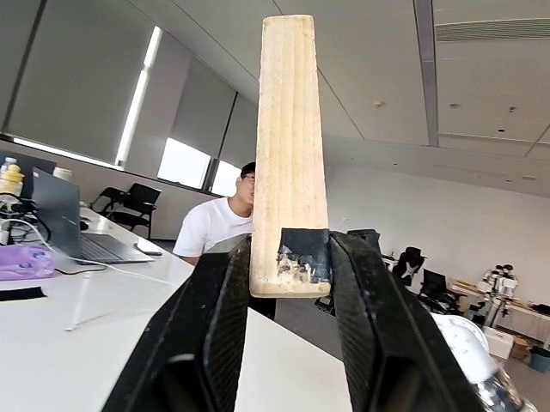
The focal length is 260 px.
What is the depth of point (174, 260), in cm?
107.4
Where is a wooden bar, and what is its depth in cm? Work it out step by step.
Position in the image: (290, 129)
Endpoints: (256, 156), (322, 156)
Span in pixels = 322 - 256 = 66 px
True span ≈ 2.8 cm
Distance from the camera = focal length * true span / span in pixels = 260 * 2.8 / 66 = 11.0 cm
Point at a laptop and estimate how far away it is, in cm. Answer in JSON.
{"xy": [73, 215], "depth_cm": 75.4}
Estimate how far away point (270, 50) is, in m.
0.130
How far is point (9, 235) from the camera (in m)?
0.684
